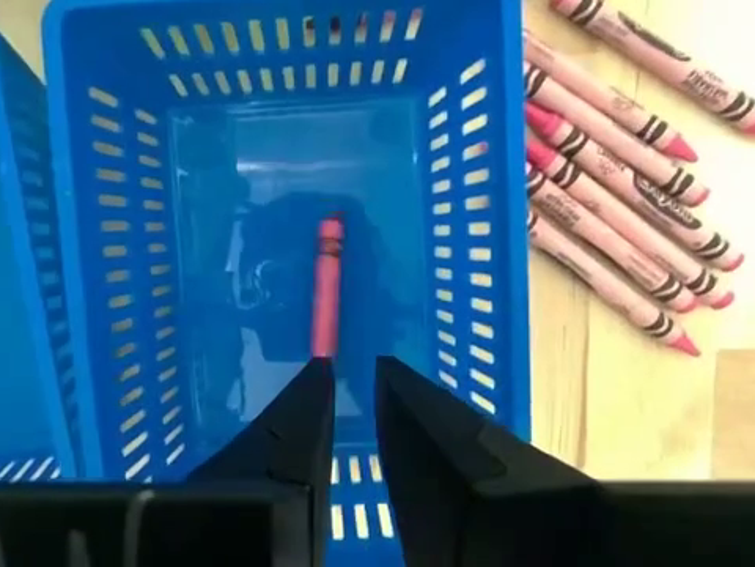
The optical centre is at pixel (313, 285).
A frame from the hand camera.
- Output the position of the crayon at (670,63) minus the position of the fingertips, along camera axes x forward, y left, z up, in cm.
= (6.1, -11.2, 9.4)
